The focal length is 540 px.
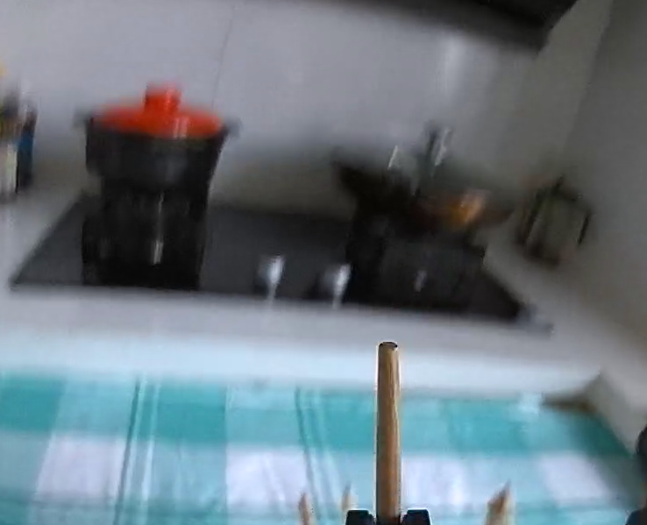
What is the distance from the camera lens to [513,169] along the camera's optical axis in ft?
3.857

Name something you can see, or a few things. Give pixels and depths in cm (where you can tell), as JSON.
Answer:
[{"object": "stove", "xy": [256, 257]}, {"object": "checked tabletop", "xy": [37, 511], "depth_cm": 37.0}]

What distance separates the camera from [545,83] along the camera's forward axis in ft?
3.644

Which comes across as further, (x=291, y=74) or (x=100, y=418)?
(x=291, y=74)

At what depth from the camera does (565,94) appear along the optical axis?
1124 mm

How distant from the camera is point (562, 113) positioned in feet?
3.750

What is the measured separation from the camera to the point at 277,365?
0.589m

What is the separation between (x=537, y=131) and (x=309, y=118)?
20.16 inches

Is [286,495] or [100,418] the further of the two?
[100,418]

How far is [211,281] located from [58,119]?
56.1cm

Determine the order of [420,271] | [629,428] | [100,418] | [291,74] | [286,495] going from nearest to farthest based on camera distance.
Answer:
[286,495]
[100,418]
[629,428]
[420,271]
[291,74]

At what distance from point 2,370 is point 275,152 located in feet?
2.285

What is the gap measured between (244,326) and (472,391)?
0.969ft

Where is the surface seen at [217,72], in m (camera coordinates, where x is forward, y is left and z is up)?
(1.000, 0.207, 0.376)

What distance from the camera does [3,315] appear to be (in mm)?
533

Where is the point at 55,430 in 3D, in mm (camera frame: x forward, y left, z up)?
(461, 264, -147)

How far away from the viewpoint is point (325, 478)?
0.478 metres

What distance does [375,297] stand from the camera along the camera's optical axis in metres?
0.749
